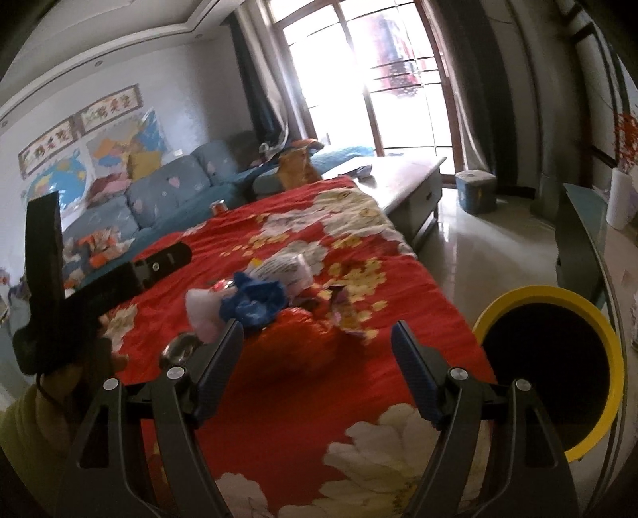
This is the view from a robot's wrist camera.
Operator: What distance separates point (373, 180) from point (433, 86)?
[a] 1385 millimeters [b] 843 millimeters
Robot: [a]
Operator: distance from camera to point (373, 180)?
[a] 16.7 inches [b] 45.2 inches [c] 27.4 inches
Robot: [b]
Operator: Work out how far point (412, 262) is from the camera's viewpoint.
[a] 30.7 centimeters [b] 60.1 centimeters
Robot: [a]
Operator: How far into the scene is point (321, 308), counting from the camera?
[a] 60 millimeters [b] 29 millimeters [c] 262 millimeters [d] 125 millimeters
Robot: [c]
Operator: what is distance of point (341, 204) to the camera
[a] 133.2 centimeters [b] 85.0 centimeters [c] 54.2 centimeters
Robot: [c]
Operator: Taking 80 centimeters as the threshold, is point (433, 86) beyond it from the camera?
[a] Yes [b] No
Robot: [a]
